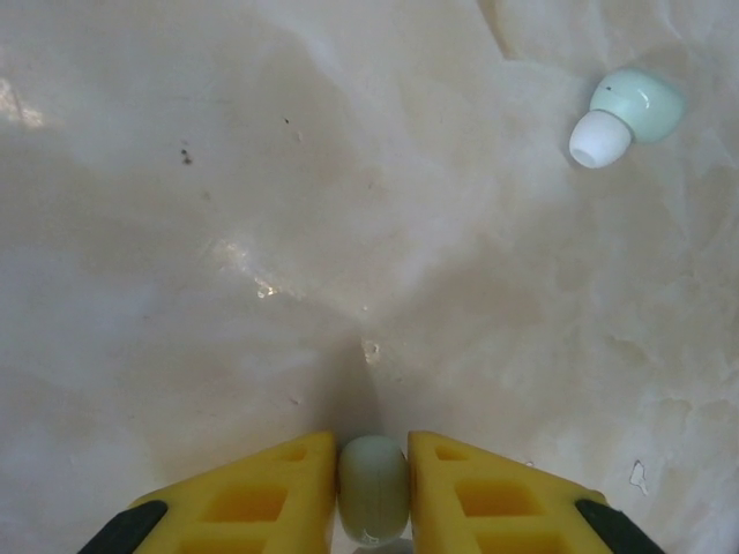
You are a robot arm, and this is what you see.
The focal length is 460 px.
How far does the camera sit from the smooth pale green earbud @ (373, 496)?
9 cm
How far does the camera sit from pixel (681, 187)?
13 cm
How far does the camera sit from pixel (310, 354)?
9 cm
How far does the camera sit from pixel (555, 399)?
12 cm
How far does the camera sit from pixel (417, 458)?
8 cm
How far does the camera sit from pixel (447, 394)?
10 cm
